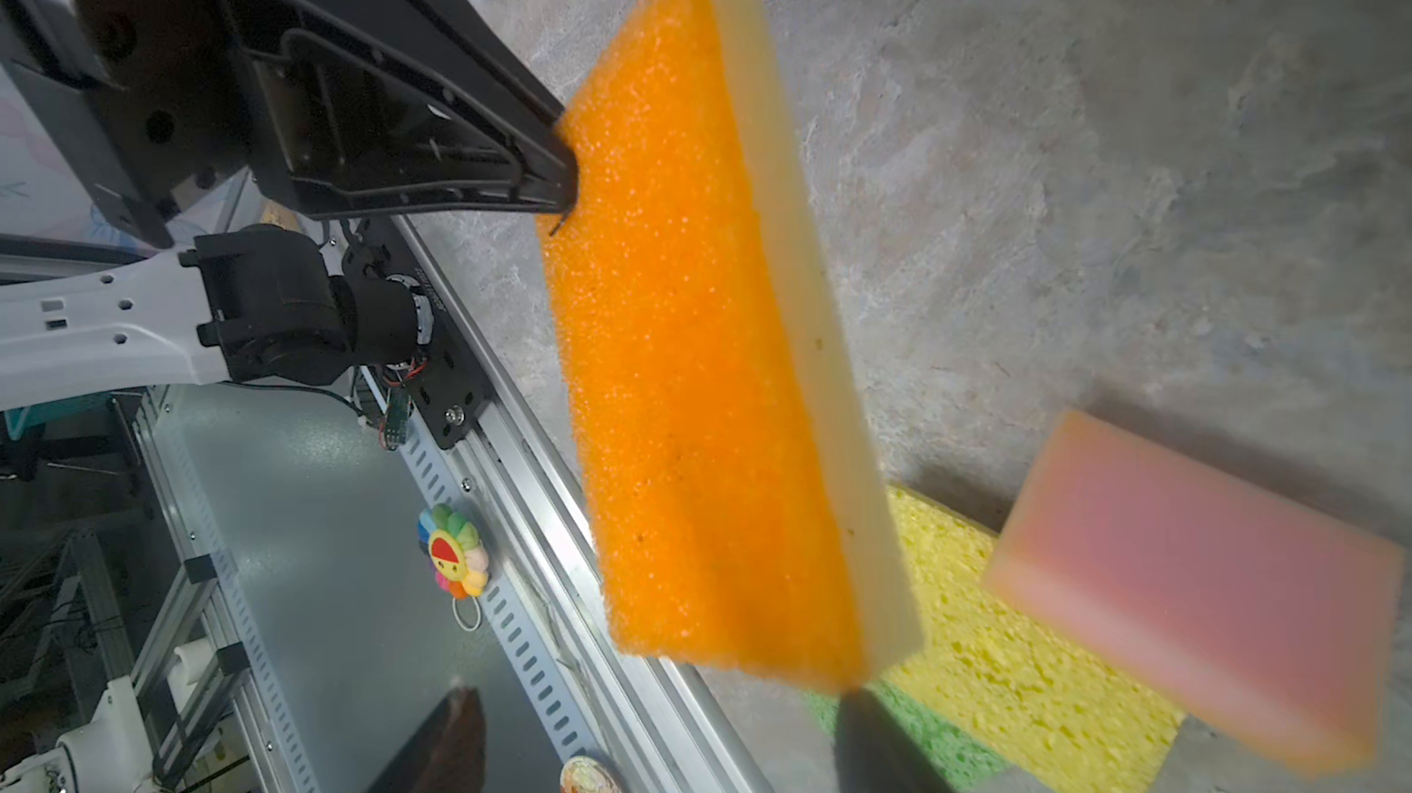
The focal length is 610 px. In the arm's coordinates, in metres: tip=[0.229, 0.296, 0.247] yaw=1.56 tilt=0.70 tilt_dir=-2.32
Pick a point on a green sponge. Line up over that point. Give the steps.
Green sponge: pixel (962, 758)
Where the gripper would land: (710, 668)
Gap right in the image ≈ 0.025 m
Gap up in the image ≈ -0.113 m
Image right, in the arm's axes = (cos(yaw), sin(yaw)) = (cos(1.56), sin(1.56)) = (0.011, 1.000)
Image up, in the arm's axes = (-sin(yaw), cos(yaw)) = (-1.000, 0.011)
Move = gap right × image right + gap up × image up = 0.025 × (0.011, 1.000) + (-0.113) × (-1.000, 0.011) = (0.113, 0.024) m
Target = tip + move = (0.229, 0.296) + (0.113, 0.024) = (0.342, 0.320) m
Length of the move = √(0.113² + 0.024²) = 0.116 m
Lined up before the move (within 0.02 m)? 0.116 ≥ 0.02, so no
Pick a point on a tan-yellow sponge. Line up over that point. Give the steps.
Tan-yellow sponge: pixel (1022, 687)
Where the gripper would land: (710, 668)
Gap right in the image ≈ 0.048 m
Gap up in the image ≈ -0.069 m
Image right, in the arm's axes = (cos(yaw), sin(yaw)) = (cos(1.56), sin(1.56)) = (0.011, 1.000)
Image up, in the arm's axes = (-sin(yaw), cos(yaw)) = (-1.000, 0.011)
Move = gap right × image right + gap up × image up = 0.048 × (0.011, 1.000) + (-0.069) × (-1.000, 0.011) = (0.070, 0.047) m
Target = tip + move = (0.229, 0.296) + (0.070, 0.047) = (0.299, 0.343) m
Length of the move = √(0.070² + 0.047²) = 0.084 m
Lined up before the move (within 0.02 m)? 0.084 ≥ 0.02, so no
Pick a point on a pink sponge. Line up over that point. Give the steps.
Pink sponge: pixel (1222, 592)
Where the gripper would land: (710, 668)
Gap right in the image ≈ 0.103 m
Gap up in the image ≈ -0.019 m (measured in the arm's xy plane; from this camera angle, the point appears above the landing spot)
Image right, in the arm's axes = (cos(yaw), sin(yaw)) = (cos(1.56), sin(1.56)) = (0.011, 1.000)
Image up, in the arm's axes = (-sin(yaw), cos(yaw)) = (-1.000, 0.011)
Move = gap right × image right + gap up × image up = 0.103 × (0.011, 1.000) + (-0.019) × (-1.000, 0.011) = (0.020, 0.103) m
Target = tip + move = (0.229, 0.296) + (0.020, 0.103) = (0.249, 0.399) m
Length of the move = √(0.020² + 0.103²) = 0.105 m
Lined up before the move (within 0.02 m)? 0.105 ≥ 0.02, so no
